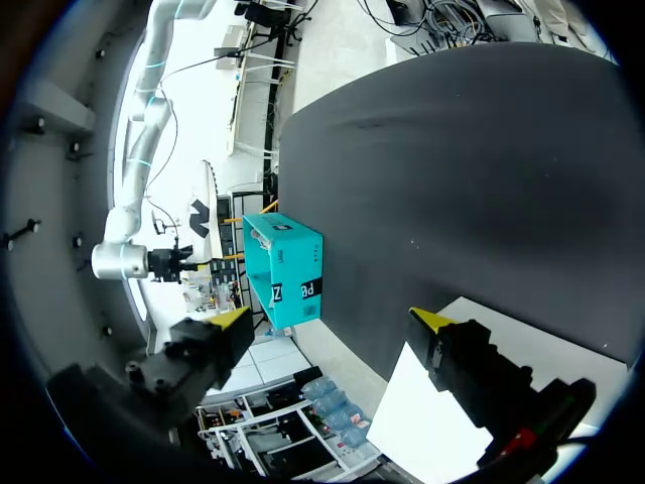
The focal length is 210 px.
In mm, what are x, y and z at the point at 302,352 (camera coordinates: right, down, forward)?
(-391, 1839, 3013)

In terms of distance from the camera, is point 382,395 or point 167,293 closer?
point 382,395

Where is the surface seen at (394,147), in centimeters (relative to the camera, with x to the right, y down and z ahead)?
(12.3, -16.4, 35.2)

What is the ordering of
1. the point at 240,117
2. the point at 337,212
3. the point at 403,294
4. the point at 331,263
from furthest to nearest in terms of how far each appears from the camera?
the point at 240,117 → the point at 331,263 → the point at 337,212 → the point at 403,294

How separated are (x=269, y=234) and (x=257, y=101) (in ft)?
10.746

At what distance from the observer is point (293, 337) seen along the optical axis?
325.1cm

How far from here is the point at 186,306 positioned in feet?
9.934

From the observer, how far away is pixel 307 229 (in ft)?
2.141

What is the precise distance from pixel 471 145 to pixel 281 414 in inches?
120.43

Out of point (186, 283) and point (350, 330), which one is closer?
point (350, 330)

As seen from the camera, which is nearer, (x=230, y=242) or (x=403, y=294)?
(x=403, y=294)

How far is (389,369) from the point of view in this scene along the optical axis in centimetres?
41.8

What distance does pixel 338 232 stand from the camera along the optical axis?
0.540m

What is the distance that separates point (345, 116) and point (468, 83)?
310mm

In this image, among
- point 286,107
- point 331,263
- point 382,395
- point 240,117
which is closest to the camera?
point 331,263

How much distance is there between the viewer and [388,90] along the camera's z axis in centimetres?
33.3

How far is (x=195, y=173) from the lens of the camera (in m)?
0.476

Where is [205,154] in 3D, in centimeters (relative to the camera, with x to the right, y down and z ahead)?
(-183.2, -123.0, 262.8)

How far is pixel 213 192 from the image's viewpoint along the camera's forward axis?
19.09 inches

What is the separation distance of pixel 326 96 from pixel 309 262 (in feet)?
1.584

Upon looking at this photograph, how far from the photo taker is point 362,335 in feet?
1.626

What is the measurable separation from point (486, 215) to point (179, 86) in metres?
3.848

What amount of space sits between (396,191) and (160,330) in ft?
14.822
